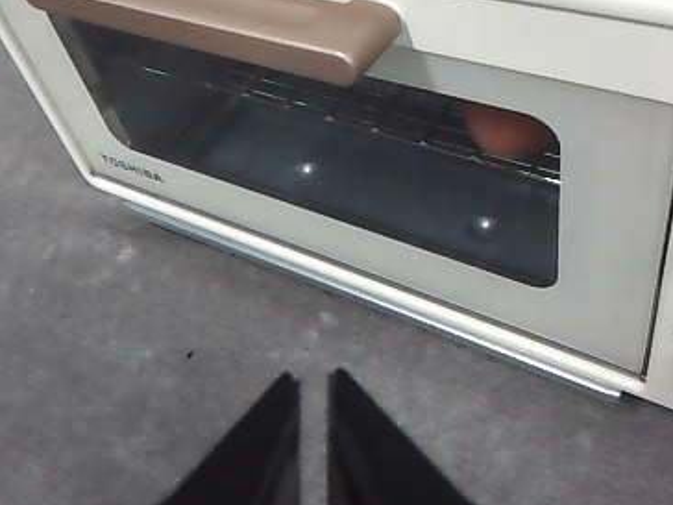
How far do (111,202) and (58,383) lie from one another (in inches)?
4.61

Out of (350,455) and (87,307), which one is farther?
(87,307)

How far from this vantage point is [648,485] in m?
0.331

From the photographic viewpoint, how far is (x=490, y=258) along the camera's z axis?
0.322 metres

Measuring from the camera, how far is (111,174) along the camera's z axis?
1.413 ft

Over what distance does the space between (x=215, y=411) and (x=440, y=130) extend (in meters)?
0.174

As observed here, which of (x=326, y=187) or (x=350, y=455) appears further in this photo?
(x=326, y=187)

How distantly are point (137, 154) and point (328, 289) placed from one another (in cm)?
11.6

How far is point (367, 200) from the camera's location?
417 mm

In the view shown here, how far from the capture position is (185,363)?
1.310 ft

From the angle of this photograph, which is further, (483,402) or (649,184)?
(483,402)

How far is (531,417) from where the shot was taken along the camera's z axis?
1.167ft

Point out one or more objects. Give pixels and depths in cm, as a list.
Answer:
- oven door (331,154): 43.8 cm

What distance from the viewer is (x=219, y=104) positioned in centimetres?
47.2

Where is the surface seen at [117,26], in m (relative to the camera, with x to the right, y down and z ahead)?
(-0.072, -0.074, 0.268)

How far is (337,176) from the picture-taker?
429mm

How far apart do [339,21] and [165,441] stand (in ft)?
0.724

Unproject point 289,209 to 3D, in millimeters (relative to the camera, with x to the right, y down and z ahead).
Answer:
(-21, -19, 373)
